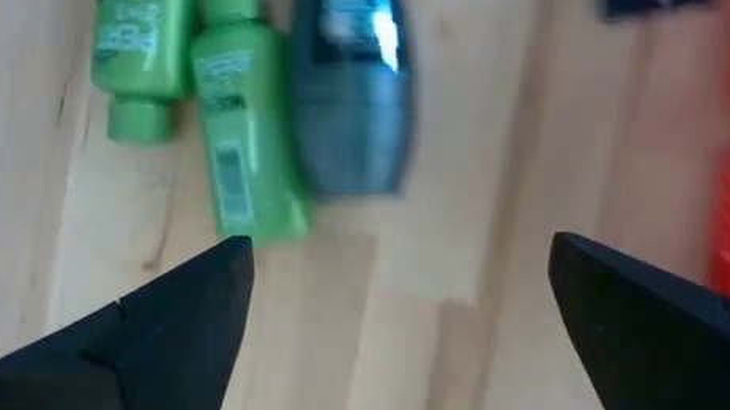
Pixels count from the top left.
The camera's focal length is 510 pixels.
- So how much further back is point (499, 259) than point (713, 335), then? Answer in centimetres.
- 14.5 centimetres
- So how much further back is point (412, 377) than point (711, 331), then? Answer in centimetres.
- 15.1 centimetres
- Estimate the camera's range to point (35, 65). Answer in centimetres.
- 20.7 centimetres
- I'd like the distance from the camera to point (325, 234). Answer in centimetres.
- 21.1 centimetres
